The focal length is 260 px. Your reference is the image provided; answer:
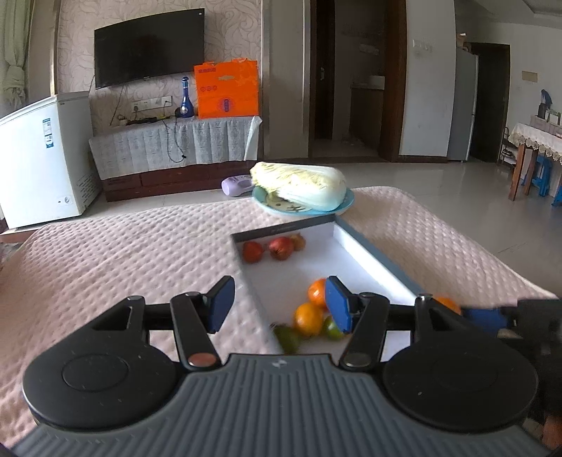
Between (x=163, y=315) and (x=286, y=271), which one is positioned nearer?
(x=163, y=315)

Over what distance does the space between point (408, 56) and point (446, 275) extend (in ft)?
8.408

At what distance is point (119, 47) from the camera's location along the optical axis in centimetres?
139.4

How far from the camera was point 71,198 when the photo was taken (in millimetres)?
1341

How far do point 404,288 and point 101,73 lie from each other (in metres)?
2.301

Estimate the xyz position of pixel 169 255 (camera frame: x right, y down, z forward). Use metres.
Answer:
(-0.178, 0.055, 0.389)

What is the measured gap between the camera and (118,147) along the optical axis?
149.3 cm

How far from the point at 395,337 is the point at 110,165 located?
1919 mm

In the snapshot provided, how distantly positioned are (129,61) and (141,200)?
43.51 inches

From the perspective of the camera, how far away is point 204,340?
0.068 m

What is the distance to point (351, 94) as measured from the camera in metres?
3.210

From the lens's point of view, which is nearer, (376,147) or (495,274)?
(495,274)

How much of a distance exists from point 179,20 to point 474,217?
2690 millimetres

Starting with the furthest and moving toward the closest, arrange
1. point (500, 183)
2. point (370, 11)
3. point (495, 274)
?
point (370, 11) → point (500, 183) → point (495, 274)

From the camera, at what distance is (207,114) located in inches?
62.71

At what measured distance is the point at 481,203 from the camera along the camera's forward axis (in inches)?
71.81

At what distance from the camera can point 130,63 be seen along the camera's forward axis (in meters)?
1.496

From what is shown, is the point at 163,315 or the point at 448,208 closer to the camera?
the point at 163,315

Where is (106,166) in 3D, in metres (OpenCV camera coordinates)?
(-1.233, -0.378, 1.531)

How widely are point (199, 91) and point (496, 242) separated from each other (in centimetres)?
221.9

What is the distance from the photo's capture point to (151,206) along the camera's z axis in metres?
1.599

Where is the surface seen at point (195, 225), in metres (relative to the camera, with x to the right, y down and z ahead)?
(-0.160, 0.010, 0.471)

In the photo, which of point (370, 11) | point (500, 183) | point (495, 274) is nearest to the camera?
point (495, 274)
